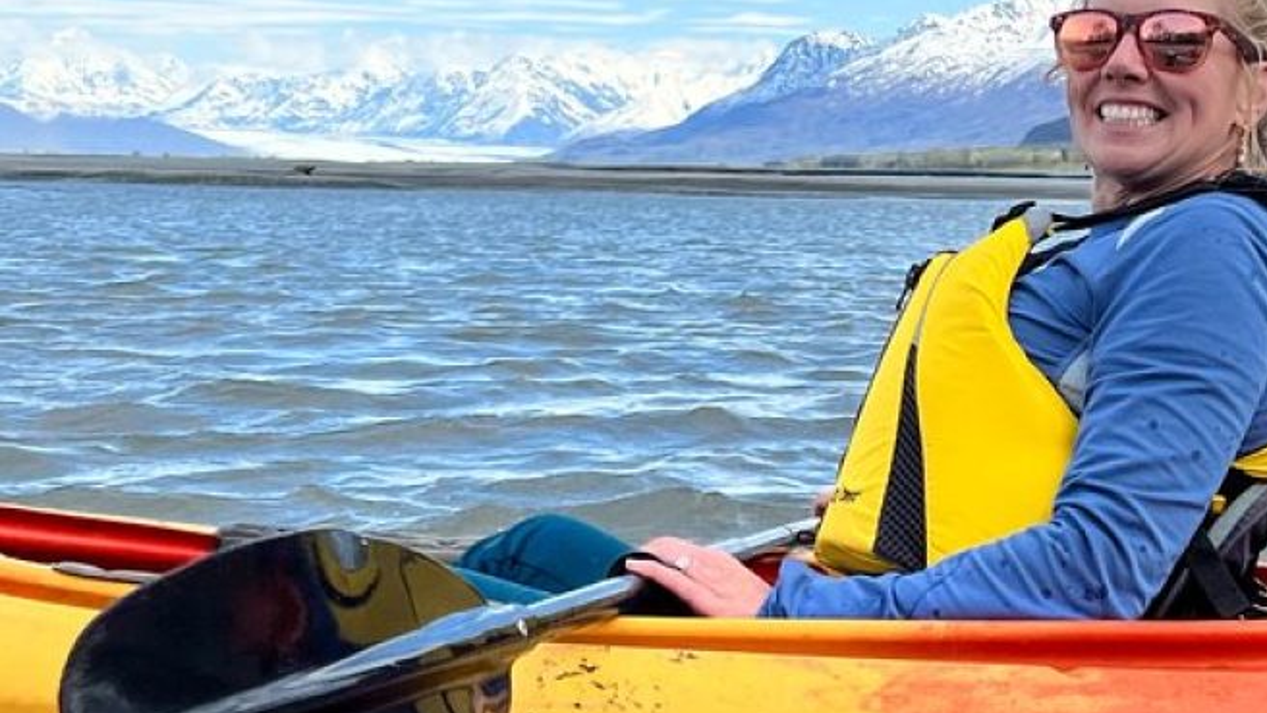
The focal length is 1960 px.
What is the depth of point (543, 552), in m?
3.332
